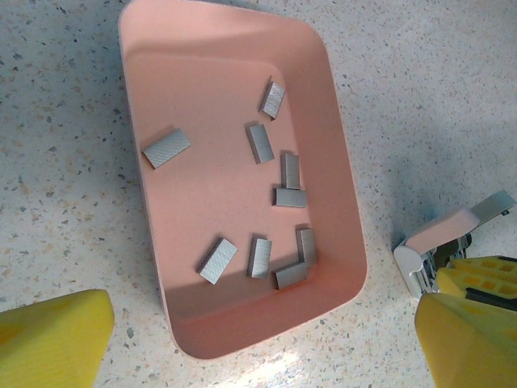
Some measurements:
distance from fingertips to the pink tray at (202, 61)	172 mm
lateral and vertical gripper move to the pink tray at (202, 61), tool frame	41 mm to the left, 57 mm up
